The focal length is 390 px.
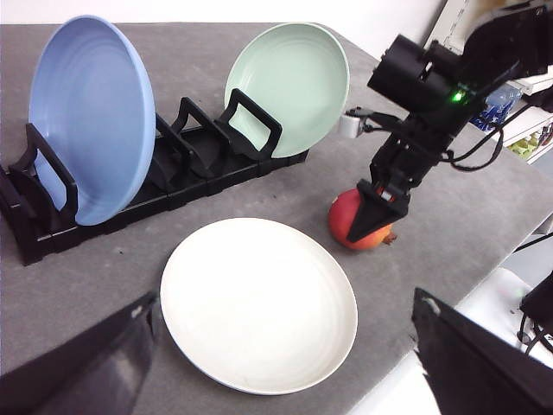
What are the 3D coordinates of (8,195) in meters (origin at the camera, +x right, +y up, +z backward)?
(-0.237, 0.009, -0.335)

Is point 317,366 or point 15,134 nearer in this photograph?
point 317,366

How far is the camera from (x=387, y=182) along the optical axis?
45.3cm

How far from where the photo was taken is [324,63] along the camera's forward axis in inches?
22.73

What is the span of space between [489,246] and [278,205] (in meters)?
0.342

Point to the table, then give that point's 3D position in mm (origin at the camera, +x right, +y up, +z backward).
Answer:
[104,268], at (-187, -63, -401)

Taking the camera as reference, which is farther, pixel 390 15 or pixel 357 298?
pixel 390 15

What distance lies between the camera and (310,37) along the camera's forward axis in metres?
0.586

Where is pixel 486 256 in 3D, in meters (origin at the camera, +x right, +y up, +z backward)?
(0.301, -0.075, -0.598)

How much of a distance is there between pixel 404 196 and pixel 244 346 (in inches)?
9.60

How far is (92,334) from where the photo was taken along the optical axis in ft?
0.312

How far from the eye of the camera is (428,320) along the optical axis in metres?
0.110

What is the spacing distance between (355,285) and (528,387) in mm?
417

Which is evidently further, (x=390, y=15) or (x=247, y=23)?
(x=390, y=15)

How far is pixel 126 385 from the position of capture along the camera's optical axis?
0.100 meters

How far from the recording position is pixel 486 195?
72.9cm

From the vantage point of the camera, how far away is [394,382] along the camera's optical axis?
408 mm

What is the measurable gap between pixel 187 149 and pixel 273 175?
0.169m
